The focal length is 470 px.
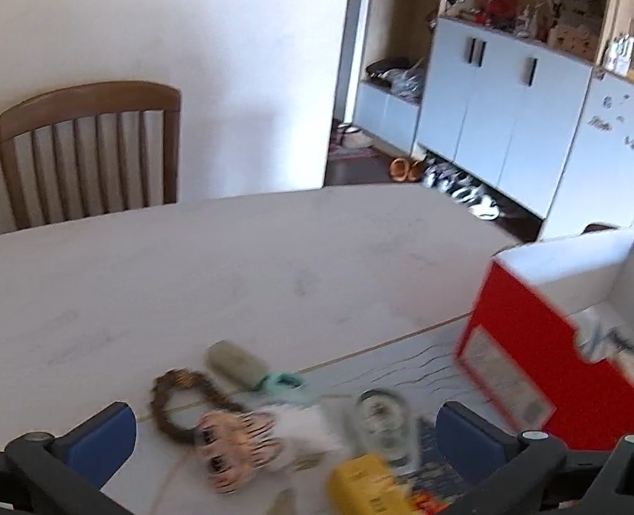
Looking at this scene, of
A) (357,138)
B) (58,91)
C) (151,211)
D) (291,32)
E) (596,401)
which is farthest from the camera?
(357,138)

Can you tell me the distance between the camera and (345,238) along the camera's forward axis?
0.544 metres

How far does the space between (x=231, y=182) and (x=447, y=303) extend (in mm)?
1009

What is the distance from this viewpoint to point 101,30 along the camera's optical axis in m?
0.926

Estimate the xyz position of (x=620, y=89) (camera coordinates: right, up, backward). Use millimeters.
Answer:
(1290, 735, -1592)

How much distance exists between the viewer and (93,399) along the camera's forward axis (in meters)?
0.305

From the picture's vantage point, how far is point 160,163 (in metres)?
1.119

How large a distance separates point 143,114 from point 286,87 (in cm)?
43.7

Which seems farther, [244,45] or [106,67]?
[244,45]

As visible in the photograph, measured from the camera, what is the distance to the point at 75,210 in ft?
3.470

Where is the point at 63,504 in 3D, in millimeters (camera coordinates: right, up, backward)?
(-42, -40, -61)

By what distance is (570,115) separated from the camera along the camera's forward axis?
6.049 feet

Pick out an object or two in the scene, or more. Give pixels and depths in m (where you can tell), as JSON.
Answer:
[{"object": "bead bracelet", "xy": [181, 400]}, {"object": "face-print pouch", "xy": [231, 450], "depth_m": 0.258}]

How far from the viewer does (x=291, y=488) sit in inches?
10.80

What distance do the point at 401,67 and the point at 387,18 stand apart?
371 millimetres

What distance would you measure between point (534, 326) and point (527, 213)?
6.991ft

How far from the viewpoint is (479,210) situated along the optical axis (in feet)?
7.739

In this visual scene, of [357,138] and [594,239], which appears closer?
[594,239]
